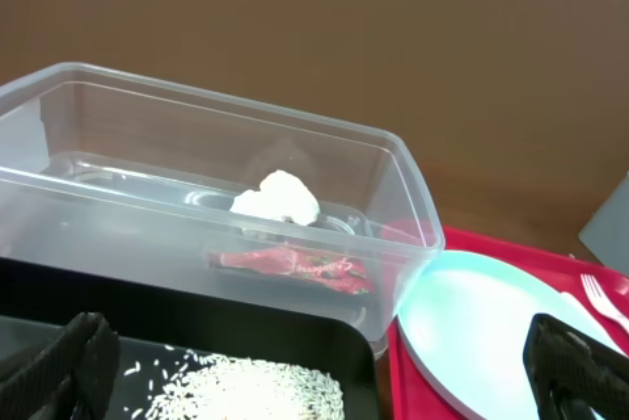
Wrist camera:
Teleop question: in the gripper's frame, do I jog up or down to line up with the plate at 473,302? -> Down.
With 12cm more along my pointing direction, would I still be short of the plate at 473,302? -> Yes.
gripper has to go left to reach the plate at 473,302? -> No.
